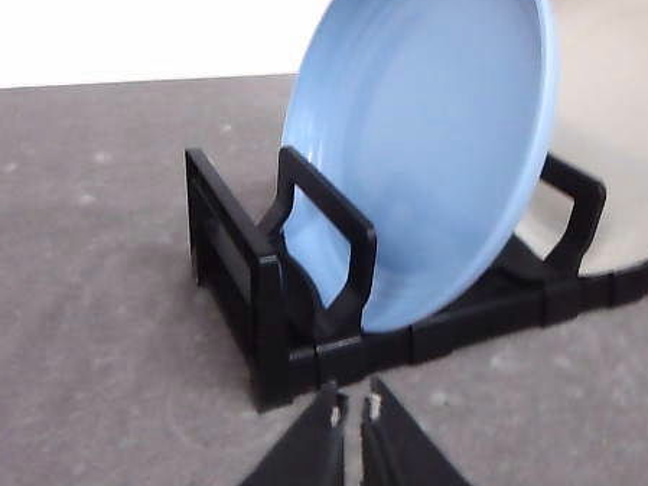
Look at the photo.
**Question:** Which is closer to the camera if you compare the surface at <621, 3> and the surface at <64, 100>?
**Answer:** surface at <621, 3>

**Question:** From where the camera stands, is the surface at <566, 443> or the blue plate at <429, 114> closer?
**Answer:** surface at <566, 443>

